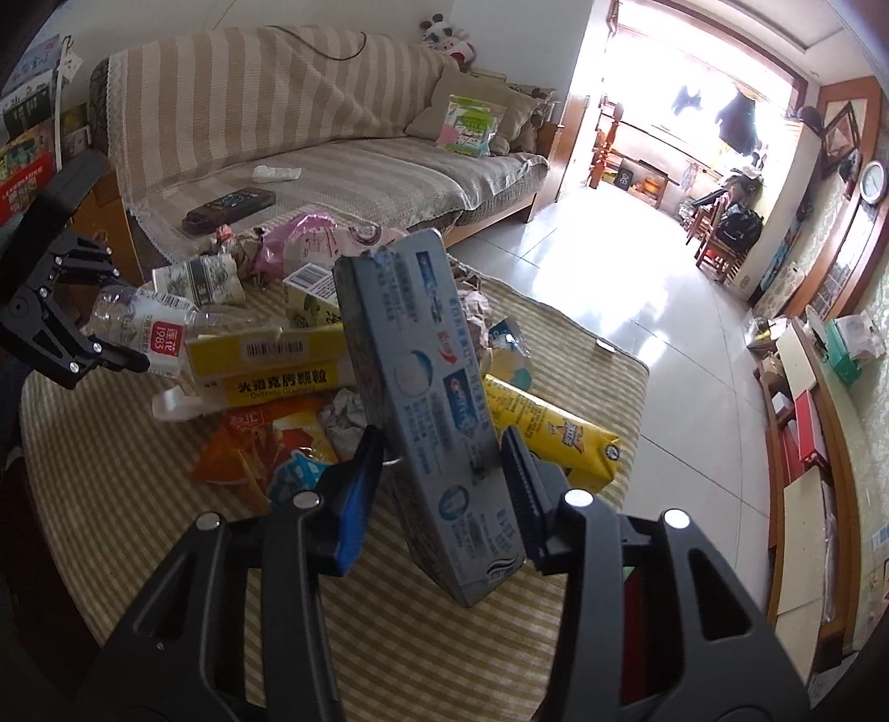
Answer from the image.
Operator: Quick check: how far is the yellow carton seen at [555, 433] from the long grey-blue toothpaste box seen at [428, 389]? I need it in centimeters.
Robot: It comes to 12.3 cm.
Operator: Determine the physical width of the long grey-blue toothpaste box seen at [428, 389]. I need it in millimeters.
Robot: Around 35 mm across.
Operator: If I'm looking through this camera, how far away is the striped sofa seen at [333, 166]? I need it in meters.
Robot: Close to 0.831 m.
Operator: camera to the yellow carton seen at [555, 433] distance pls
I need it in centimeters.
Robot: About 19.4 cm.
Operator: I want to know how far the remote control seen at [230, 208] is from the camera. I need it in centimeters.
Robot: Maybe 51.1 cm.
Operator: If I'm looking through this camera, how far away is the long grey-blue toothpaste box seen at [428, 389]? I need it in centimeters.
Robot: Somewhere near 10.2 cm.
